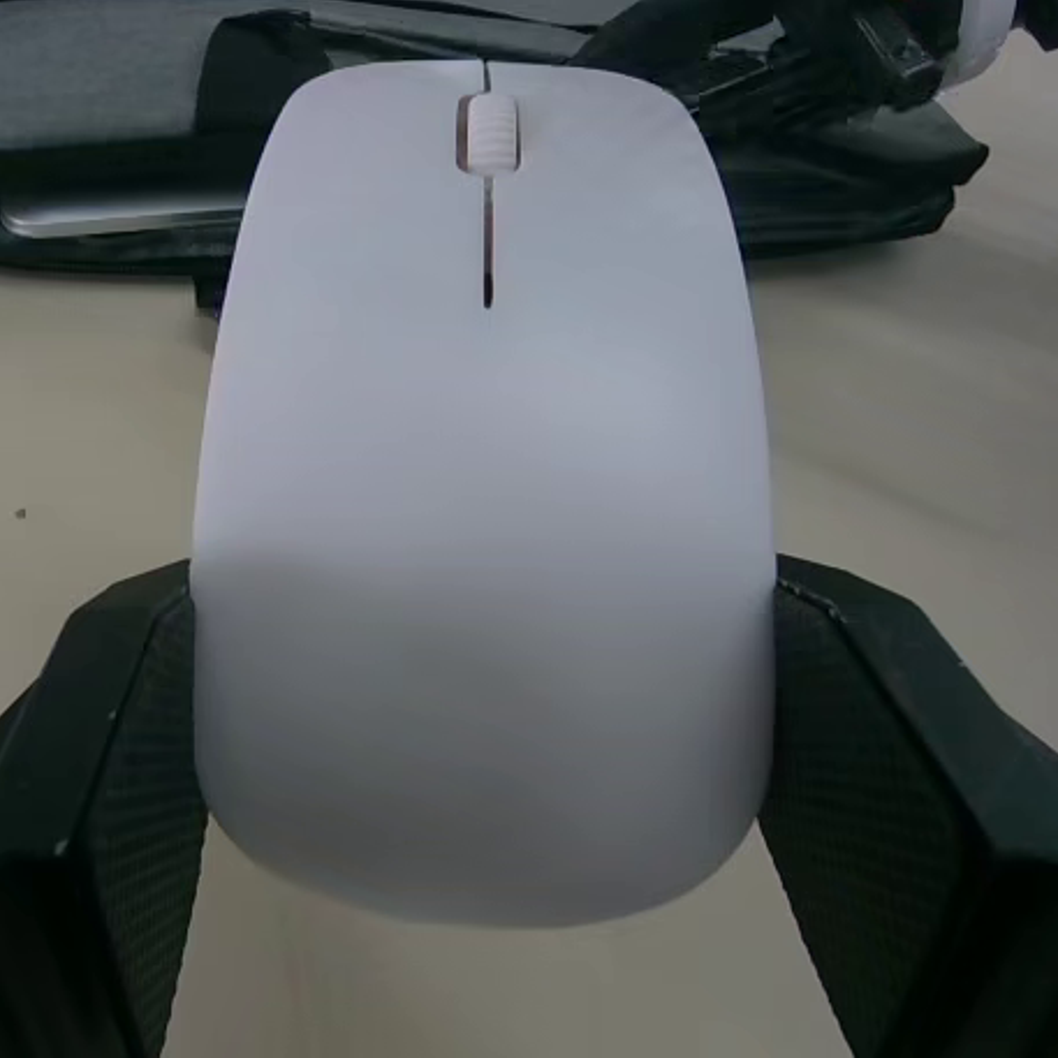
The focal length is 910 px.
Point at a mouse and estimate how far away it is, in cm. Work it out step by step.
Location: (482, 526)
Edges: (197, 493), (769, 493)
Span in pixels = 769 - 197 = 572 px
True span ≈ 5.5 cm
Distance = focal length · true span / span in pixels = 910 · 5.5 / 572 = 8.8 cm
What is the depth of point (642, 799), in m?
0.079
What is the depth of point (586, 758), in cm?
7.8
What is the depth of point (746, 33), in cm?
29.3
